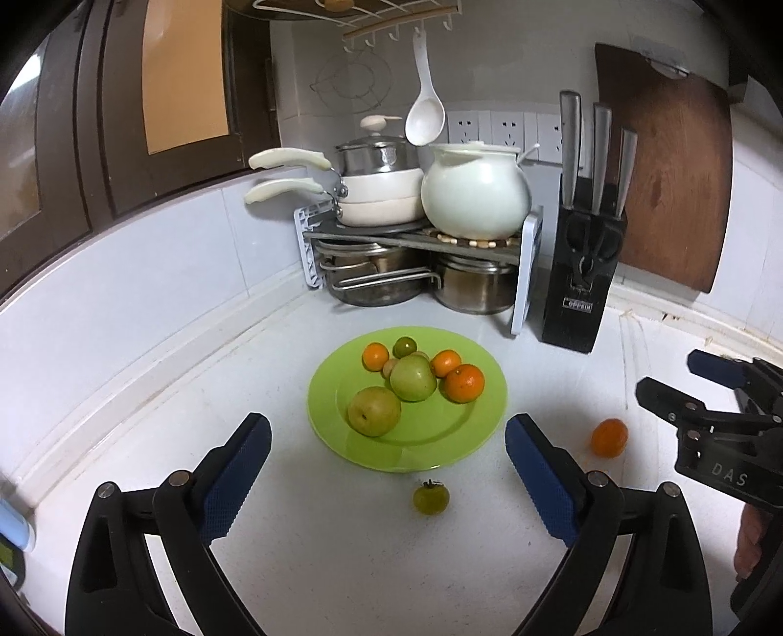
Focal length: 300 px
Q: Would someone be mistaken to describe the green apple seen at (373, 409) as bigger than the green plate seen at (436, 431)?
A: Yes.
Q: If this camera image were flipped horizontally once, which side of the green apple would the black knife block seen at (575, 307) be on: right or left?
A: Left.
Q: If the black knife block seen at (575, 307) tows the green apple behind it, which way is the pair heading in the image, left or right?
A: Right.
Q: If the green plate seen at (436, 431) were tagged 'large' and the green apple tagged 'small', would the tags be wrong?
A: No.
